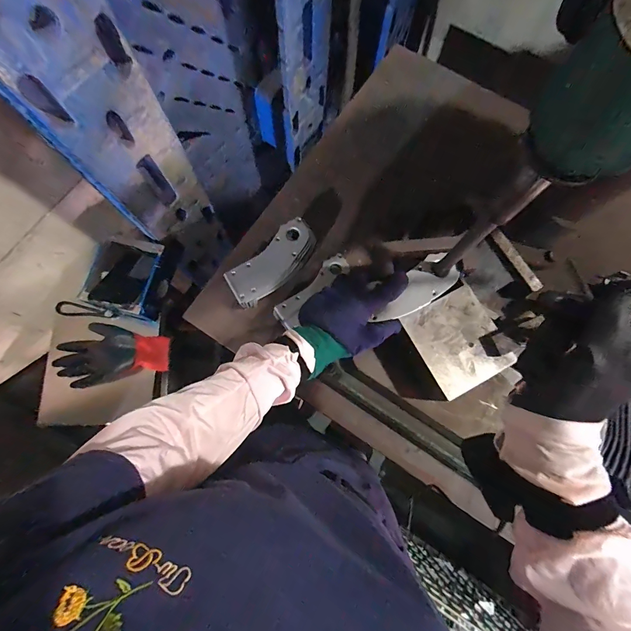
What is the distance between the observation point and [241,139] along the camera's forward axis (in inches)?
33.52

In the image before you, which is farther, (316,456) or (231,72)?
(231,72)

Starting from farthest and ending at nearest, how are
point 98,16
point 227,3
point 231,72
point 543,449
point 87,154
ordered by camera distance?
point 231,72, point 227,3, point 87,154, point 98,16, point 543,449

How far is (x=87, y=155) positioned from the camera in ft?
1.513

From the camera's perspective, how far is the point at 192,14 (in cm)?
56.9

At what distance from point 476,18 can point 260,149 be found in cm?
83.3

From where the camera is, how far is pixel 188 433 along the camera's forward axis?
31.8 centimetres

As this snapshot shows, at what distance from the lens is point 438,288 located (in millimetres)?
485

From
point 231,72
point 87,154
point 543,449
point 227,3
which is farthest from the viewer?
point 231,72

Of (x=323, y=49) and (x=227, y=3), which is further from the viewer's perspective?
(x=323, y=49)

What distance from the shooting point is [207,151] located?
2.624 feet

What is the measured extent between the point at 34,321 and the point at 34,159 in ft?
1.172

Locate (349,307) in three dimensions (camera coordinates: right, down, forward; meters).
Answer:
(0.048, -0.011, 0.474)

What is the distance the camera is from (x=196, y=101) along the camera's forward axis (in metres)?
0.693

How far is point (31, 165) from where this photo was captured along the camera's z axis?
1.808 feet

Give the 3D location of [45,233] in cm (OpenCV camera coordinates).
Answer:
(-53.2, -16.1, 66.1)

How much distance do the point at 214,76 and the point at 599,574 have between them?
90.1 cm

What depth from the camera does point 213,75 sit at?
68.4cm

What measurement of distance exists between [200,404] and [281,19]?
25.79 inches

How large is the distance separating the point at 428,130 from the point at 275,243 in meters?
0.346

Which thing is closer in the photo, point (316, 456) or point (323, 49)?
point (316, 456)

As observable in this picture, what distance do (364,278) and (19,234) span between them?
639 millimetres

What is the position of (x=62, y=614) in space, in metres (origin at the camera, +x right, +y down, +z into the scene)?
(-0.110, 0.130, 0.145)
